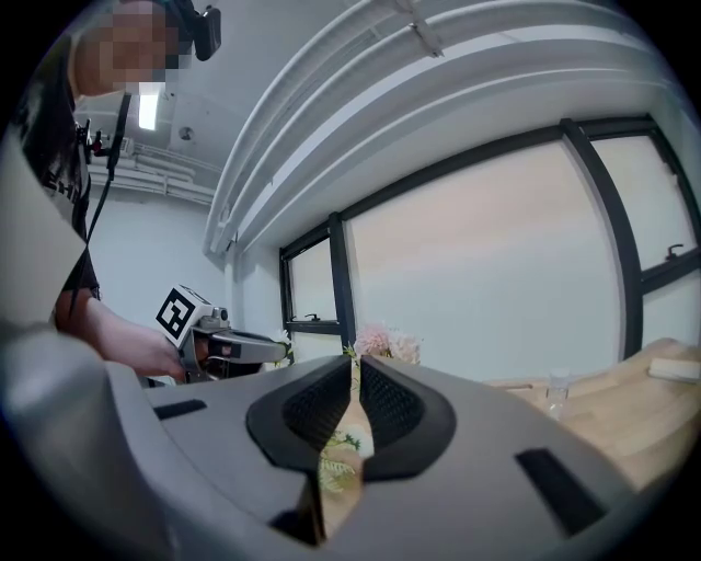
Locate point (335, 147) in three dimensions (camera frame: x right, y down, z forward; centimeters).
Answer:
(-10.7, -82.5, 89.3)

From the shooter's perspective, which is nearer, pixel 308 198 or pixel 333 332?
pixel 308 198

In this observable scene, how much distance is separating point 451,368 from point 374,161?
1219 millimetres

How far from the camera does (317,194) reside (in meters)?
1.05

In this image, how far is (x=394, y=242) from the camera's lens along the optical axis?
103.8 centimetres

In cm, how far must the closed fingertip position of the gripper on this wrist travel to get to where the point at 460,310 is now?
88.9

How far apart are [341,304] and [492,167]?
50.51 inches

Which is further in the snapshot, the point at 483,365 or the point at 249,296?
the point at 249,296

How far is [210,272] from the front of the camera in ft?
6.63

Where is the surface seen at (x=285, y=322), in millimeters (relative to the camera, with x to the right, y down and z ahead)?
(-758, 516, 1758)

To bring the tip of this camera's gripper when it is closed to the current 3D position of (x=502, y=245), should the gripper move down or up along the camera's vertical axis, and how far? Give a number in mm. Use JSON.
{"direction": "up", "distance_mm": 206}

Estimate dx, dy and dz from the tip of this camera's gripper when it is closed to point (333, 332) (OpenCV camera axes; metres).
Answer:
(-0.142, 0.383, 1.150)

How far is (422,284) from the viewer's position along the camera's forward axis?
0.92 m

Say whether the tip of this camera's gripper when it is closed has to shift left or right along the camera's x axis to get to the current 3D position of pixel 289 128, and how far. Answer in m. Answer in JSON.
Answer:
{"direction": "left", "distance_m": 0.339}

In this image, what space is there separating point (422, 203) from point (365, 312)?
0.82 meters

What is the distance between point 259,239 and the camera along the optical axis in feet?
5.59

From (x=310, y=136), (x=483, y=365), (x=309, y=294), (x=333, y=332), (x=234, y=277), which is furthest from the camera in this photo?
(x=234, y=277)

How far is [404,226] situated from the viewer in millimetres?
995

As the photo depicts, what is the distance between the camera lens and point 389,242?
1.06 m

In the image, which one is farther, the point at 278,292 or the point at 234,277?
the point at 234,277

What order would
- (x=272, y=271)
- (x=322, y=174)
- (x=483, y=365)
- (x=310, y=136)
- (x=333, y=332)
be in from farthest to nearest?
(x=272, y=271) → (x=333, y=332) → (x=322, y=174) → (x=310, y=136) → (x=483, y=365)

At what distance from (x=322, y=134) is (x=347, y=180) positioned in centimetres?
32.3

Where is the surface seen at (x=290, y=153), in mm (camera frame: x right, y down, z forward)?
(-383, -765, 855)

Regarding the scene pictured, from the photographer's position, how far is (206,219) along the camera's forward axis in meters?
2.03

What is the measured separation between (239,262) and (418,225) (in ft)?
7.92

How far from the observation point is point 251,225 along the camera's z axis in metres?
1.64

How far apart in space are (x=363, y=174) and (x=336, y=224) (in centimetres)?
46.2
